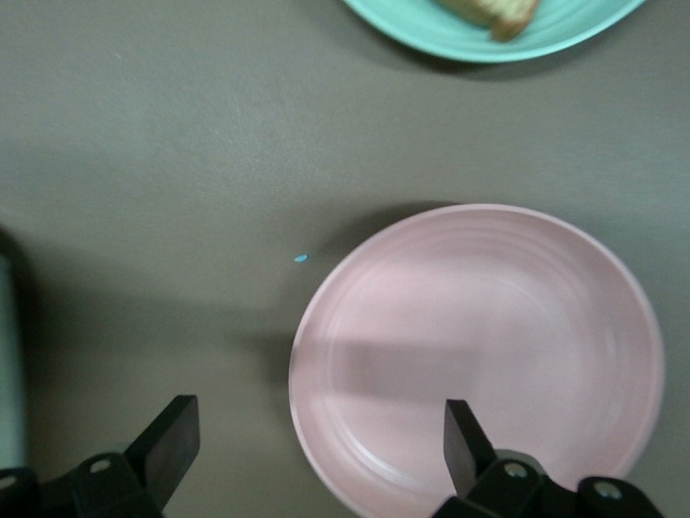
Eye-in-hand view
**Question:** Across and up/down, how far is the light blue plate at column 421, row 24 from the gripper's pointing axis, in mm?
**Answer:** It's 45 mm right and 174 mm up.

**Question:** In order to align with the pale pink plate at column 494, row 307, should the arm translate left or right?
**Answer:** Right, I think.

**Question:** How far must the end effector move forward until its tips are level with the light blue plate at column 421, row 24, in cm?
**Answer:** 5.3 cm forward.

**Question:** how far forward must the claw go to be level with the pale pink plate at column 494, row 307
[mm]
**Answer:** Approx. 78 mm.

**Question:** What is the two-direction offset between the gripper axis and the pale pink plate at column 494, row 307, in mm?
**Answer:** It's 94 mm right and 31 mm up.

